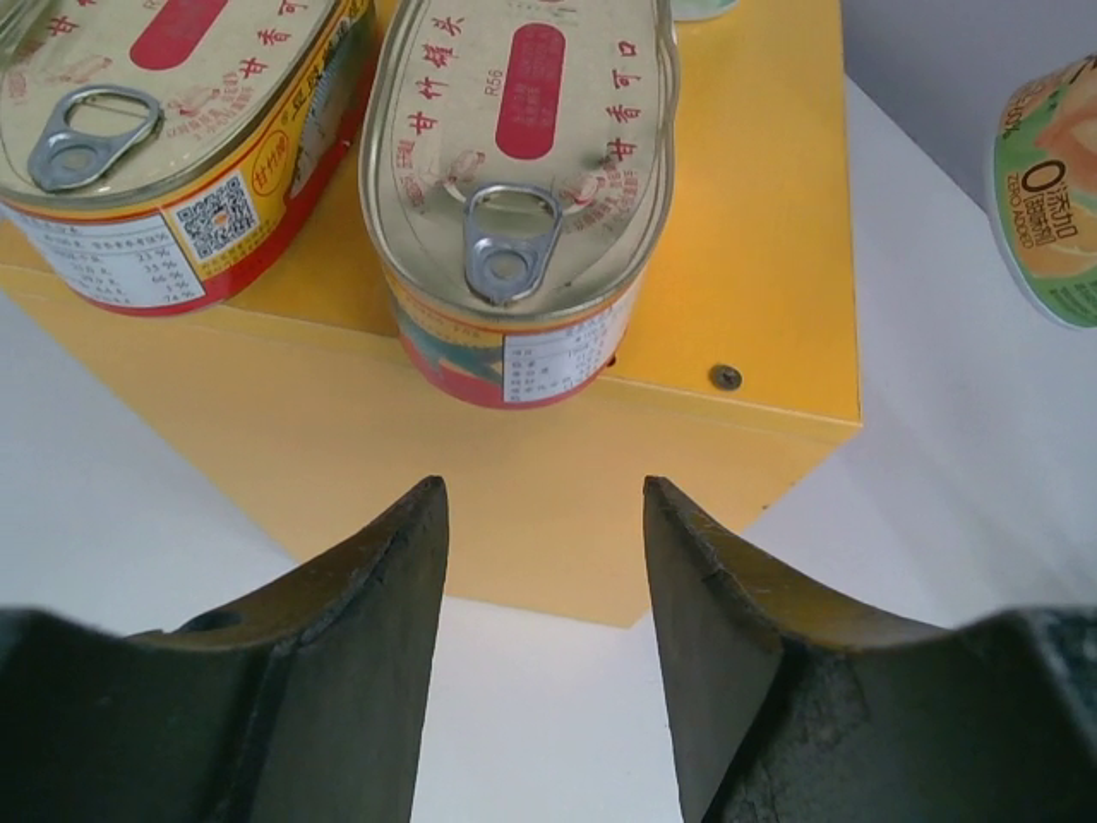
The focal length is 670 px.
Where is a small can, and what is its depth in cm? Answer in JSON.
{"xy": [1041, 175], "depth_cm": 16.8}
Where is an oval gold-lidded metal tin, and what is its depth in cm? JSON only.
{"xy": [516, 170], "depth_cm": 15.0}
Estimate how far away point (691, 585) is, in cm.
9.8
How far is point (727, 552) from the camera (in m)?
0.098
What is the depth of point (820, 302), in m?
0.189
